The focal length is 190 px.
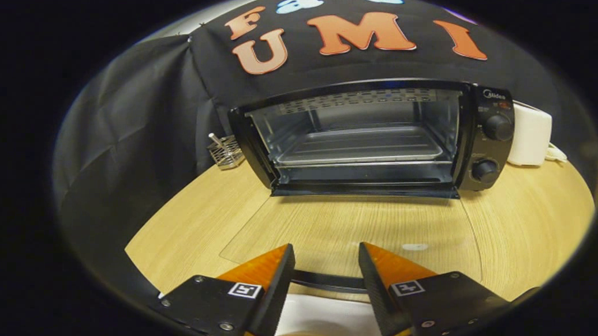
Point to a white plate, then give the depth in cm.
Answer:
(329, 313), 12.0 cm

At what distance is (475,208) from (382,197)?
0.14 metres

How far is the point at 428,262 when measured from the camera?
13.2cm

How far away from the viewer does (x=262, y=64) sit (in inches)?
28.73

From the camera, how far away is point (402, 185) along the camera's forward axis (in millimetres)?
216

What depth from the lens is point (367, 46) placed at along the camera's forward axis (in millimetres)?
513

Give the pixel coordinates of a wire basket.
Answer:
(225, 151)

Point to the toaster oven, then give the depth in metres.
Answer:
[370, 137], 0.313 metres

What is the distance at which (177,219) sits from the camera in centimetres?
36.1

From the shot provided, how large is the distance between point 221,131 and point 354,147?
1.04 meters

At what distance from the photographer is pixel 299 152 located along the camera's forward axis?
309 mm

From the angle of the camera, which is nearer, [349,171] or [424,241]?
[424,241]

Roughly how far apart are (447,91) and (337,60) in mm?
597

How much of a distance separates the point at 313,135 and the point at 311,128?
0.124 ft

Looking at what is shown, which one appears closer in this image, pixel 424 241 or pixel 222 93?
pixel 424 241

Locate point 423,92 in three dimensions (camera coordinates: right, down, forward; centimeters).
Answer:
(12.8, -9.7, 15.4)

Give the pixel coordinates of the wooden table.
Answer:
[529,227]

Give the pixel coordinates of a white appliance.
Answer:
[530,135]

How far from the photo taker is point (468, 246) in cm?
12.3

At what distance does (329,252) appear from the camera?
190mm

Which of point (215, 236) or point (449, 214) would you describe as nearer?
point (449, 214)

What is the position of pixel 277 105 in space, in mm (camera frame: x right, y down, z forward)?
(-28, -90, 225)
